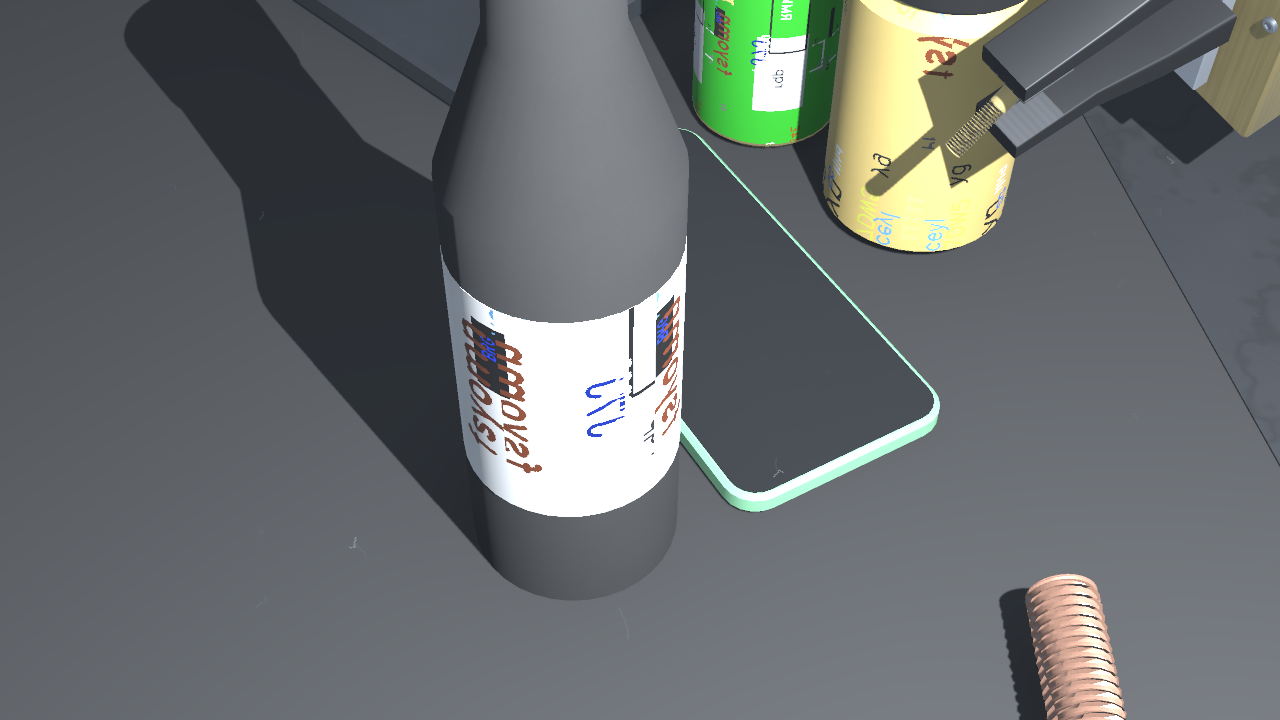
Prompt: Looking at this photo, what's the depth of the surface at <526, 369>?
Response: 391 millimeters

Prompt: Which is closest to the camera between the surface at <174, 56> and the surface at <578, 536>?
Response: The surface at <578, 536>

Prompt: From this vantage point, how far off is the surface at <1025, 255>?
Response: 557 millimeters

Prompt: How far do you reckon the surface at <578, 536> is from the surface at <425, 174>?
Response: 193 millimeters

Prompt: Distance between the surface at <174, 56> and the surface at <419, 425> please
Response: 215 millimeters

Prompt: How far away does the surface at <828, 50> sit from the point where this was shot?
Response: 567 millimeters

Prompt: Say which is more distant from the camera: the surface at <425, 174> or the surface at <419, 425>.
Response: The surface at <425, 174>

